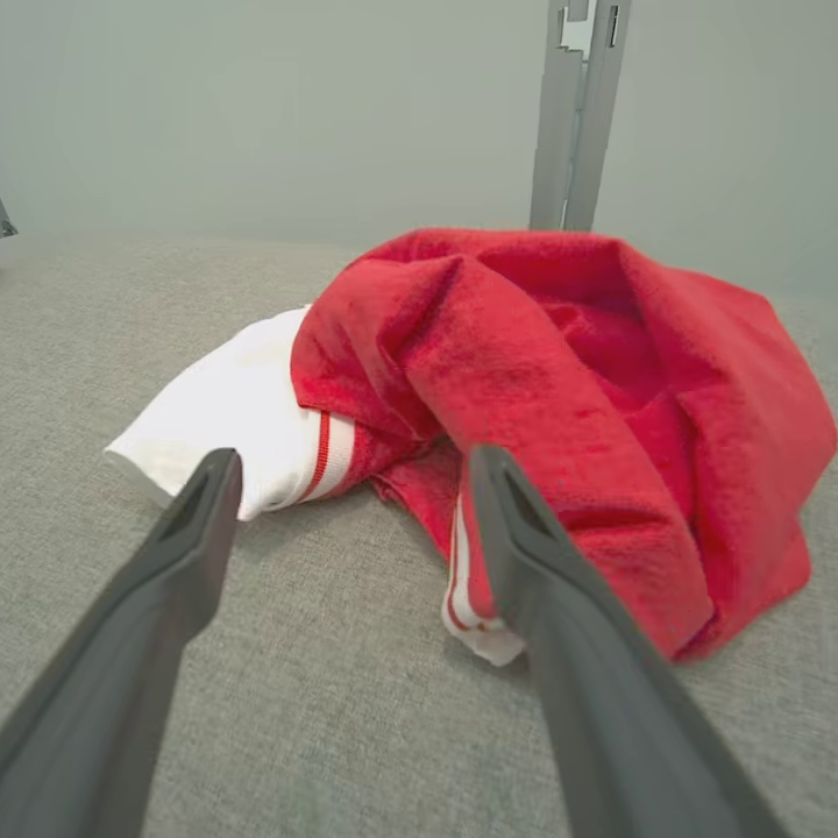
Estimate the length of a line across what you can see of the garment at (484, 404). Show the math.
True size ≈ 19.5 cm
Opposite edges: (300, 308), (809, 576)
Size in the image = sqrt((809 - 300)^2 + (576 - 308)^2) = 575 px
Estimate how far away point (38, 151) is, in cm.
95.8
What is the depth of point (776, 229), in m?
0.582
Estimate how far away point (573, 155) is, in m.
0.626
